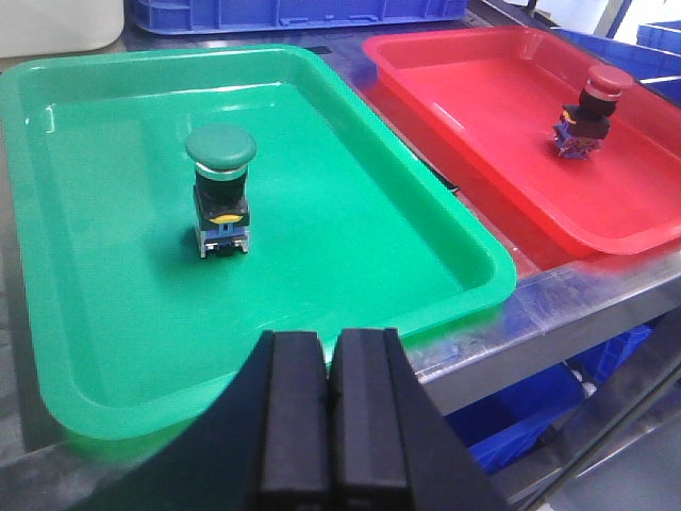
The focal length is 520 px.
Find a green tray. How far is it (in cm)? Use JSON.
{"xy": [145, 327], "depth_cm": 27.9}
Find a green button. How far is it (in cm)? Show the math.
Pixel: (220, 146)
Opposite edges: (186, 146), (255, 146)
Apparent span = 255 - 186 = 69 px
Actual span ≈ 3.6 cm
Distance = focal length · actual span / apparent span = 520 · 3.6 / 69 = 27.1 cm
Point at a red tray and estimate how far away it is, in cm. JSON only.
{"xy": [476, 96], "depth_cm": 54.0}
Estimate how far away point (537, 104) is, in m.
0.545
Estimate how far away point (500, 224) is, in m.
0.386
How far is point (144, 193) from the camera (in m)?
0.359
